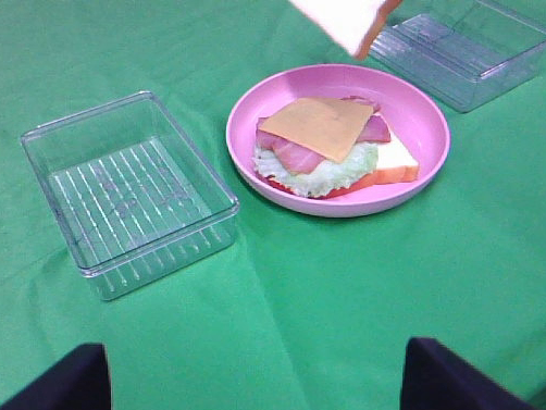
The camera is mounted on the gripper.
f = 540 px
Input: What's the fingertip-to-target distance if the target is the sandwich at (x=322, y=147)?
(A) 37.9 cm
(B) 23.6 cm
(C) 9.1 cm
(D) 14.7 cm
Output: (A) 37.9 cm
